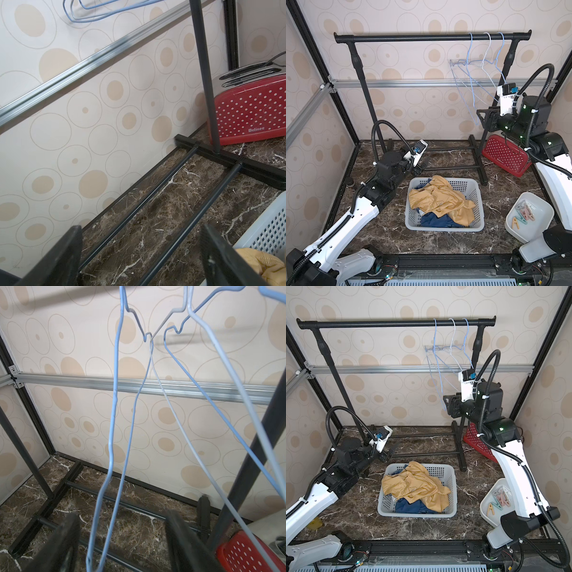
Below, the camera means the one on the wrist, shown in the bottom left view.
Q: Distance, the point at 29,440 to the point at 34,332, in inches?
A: 19.7 inches
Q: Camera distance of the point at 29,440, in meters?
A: 0.760 meters
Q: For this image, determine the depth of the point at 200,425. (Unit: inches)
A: 18.9 inches
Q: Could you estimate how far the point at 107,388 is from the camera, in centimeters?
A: 49.1 centimeters
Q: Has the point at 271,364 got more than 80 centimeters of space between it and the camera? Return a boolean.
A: false
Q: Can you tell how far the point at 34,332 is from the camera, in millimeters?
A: 494 millimeters
